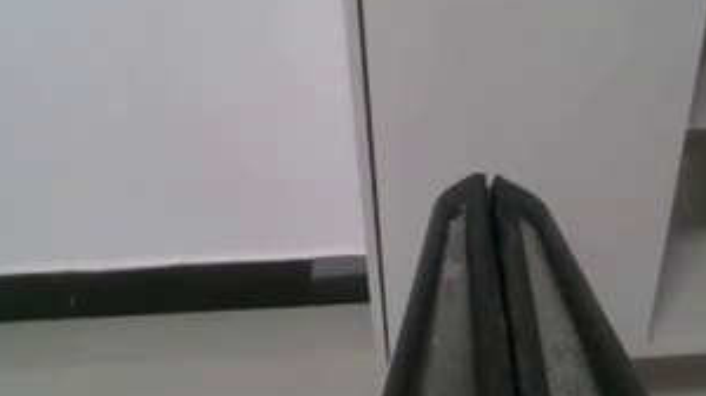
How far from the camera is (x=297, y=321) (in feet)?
2.634

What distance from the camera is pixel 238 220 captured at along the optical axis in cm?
77.9

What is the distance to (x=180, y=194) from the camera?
0.765 metres

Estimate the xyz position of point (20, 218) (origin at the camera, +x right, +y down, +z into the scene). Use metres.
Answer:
(-0.324, 0.021, 0.780)

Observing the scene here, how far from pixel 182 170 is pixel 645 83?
45.0cm

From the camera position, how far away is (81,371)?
773 millimetres

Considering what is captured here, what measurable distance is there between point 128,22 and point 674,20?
0.453 metres

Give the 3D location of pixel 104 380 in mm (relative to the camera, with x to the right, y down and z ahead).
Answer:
(-240, 178, 761)

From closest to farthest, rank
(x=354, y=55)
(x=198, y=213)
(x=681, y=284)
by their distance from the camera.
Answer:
(x=354, y=55) → (x=681, y=284) → (x=198, y=213)

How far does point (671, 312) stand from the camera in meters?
0.619

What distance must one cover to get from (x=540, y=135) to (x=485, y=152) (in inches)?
1.41

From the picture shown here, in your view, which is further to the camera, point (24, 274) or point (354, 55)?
point (24, 274)

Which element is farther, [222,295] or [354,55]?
[222,295]

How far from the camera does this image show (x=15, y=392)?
2.491 ft

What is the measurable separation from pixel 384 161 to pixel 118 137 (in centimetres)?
34.1

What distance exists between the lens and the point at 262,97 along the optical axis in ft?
2.343

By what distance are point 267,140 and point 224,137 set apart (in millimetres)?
39

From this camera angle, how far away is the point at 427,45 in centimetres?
45.2

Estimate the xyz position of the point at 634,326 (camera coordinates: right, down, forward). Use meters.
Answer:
(0.217, 0.099, 0.572)

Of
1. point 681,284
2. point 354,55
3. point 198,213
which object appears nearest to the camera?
point 354,55

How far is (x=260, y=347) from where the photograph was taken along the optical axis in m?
0.780

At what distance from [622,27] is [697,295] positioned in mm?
299

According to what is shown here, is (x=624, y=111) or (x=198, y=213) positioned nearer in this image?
(x=624, y=111)
